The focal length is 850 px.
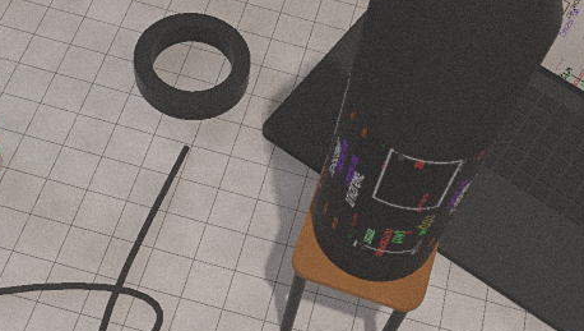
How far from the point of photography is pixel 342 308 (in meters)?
0.705

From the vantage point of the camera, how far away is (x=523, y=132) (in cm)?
80.3

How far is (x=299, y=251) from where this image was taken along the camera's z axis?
57.0 cm

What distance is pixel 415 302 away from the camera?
560 mm

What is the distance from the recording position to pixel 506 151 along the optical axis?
788 mm

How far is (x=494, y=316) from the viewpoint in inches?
28.16

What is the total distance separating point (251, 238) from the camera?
72.9cm

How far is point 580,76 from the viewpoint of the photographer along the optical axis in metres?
0.819

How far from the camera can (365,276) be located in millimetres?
560
